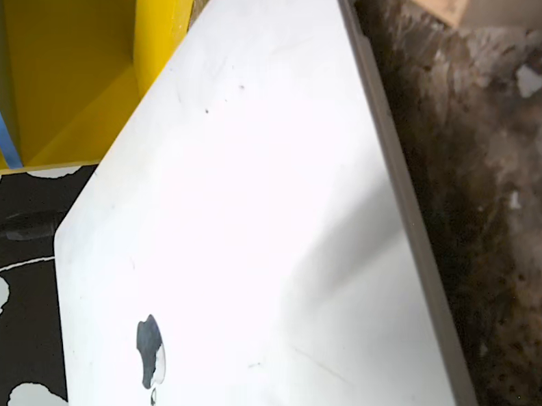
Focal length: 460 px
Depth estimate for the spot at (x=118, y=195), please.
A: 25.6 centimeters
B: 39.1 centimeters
A
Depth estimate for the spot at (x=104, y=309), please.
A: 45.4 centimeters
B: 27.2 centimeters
B
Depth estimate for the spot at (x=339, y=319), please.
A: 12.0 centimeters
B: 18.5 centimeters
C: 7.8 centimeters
A
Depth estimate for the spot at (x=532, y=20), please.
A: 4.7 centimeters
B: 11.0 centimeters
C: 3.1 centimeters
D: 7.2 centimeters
D
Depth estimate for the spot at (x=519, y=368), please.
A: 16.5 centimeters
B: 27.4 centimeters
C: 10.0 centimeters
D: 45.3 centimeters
C
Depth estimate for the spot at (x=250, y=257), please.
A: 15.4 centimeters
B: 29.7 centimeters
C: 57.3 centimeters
A
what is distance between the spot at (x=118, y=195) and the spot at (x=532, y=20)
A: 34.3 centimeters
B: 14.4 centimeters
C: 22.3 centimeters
C
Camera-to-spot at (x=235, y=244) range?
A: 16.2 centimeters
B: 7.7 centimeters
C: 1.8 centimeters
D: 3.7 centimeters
A
